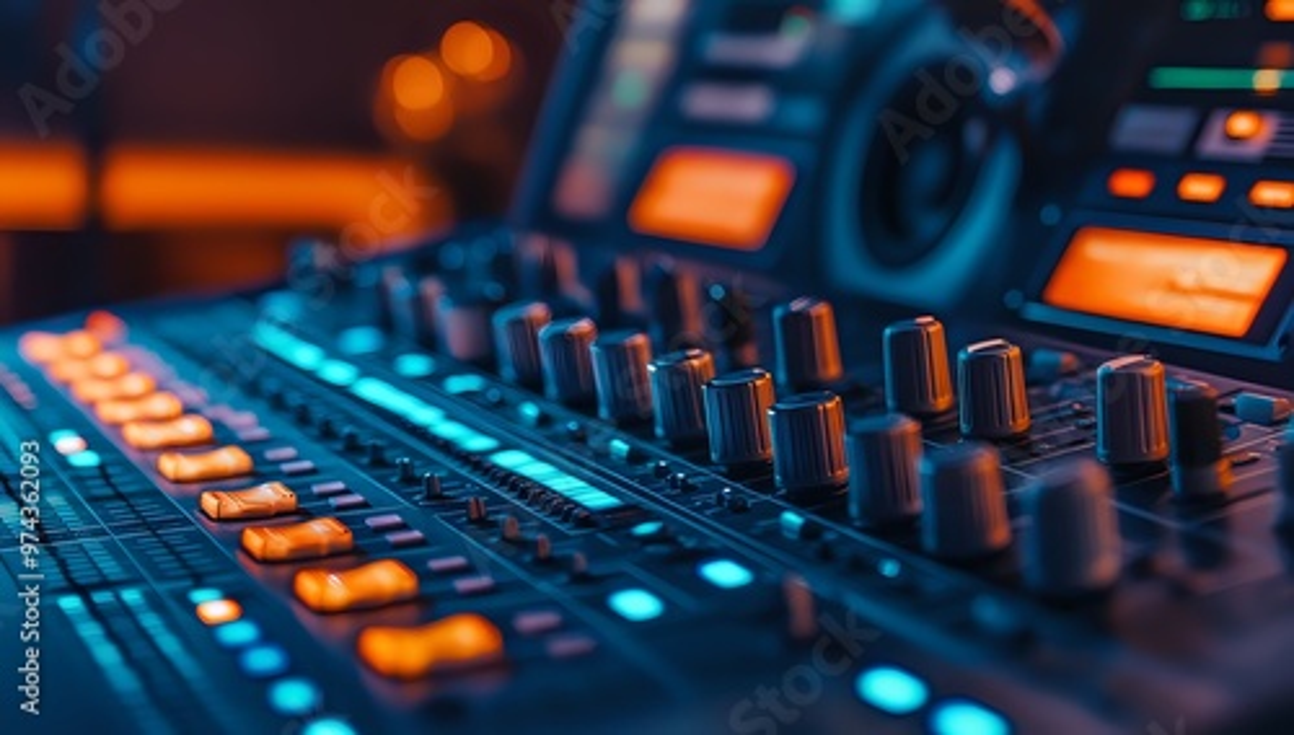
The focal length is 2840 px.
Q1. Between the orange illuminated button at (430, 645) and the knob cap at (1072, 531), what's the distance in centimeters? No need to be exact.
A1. around 9 centimetres

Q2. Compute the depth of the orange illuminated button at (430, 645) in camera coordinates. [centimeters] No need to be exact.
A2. around 41 centimetres

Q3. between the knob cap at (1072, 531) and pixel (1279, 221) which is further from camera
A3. pixel (1279, 221)

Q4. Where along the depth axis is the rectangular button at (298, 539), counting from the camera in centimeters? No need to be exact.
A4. around 47 centimetres

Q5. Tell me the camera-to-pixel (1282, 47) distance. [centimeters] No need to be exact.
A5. around 55 centimetres

